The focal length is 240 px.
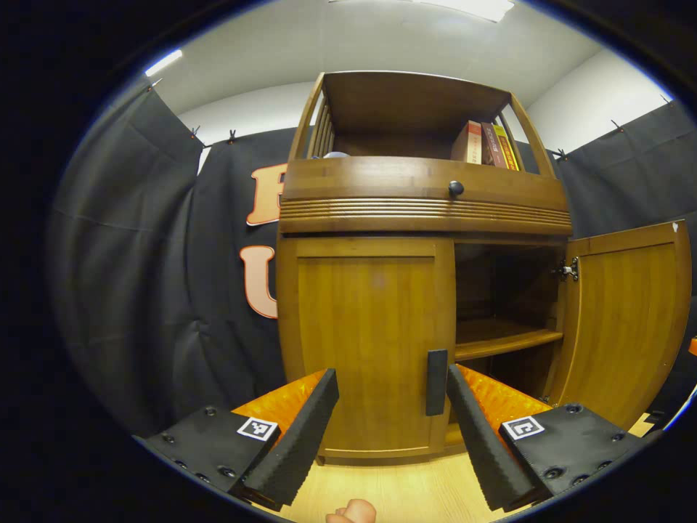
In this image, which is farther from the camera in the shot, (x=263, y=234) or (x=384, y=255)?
(x=263, y=234)

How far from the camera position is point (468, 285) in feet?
2.020

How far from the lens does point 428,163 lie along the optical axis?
1.110 feet

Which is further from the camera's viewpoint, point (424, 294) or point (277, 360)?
point (277, 360)

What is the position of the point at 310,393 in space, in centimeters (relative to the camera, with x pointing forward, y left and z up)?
(11.4, 2.6, -8.6)

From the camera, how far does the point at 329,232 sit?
0.348 m

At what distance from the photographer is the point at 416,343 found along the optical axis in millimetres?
319

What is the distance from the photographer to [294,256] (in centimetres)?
34.8

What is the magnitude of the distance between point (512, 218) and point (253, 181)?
3.136 feet

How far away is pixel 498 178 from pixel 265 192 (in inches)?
32.91

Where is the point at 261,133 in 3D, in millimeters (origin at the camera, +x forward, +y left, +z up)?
(955, 475, 723)

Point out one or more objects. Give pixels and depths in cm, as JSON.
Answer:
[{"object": "wooden shoe cabinet", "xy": [425, 195], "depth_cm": 33.1}]

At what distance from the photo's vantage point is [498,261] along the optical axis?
1.942ft

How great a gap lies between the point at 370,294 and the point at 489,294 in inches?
19.44

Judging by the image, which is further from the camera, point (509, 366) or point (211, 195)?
point (211, 195)

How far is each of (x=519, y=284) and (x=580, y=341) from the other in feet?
0.856

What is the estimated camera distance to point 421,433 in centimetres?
29.4

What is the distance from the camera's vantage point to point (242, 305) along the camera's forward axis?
0.848m
